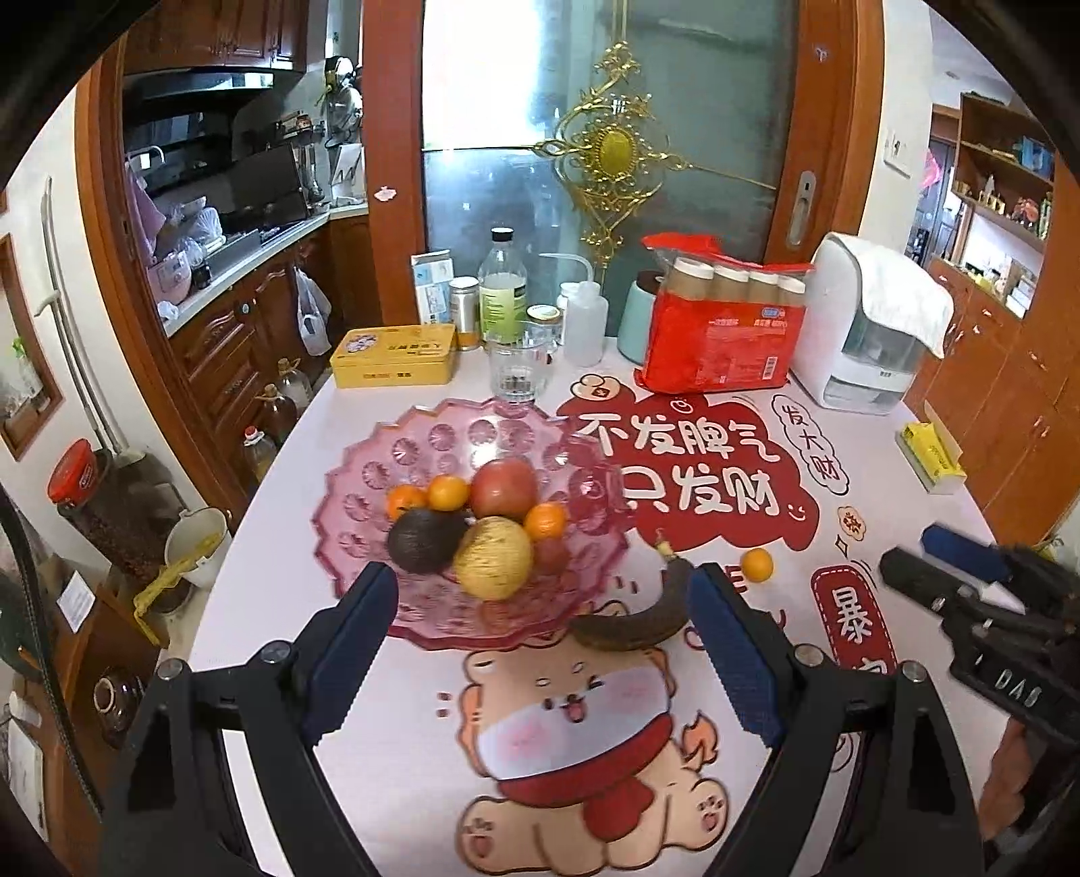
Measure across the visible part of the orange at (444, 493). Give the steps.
Actual span ≈ 3.7 cm
Edges: (427, 493), (469, 493)
Span in pixels = 469 − 427 = 42 px
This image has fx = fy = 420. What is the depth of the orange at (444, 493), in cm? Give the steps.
Distance = focal length × actual span / span in pixels = 420 × 3.7 / 42 = 37.0 cm
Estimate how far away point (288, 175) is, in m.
1.36
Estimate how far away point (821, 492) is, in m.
0.46
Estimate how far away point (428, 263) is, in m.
0.60
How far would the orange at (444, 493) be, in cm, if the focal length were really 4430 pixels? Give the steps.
Distance = focal length × actual span / span in pixels = 4430 × 3.7 / 42 = 390.3 cm
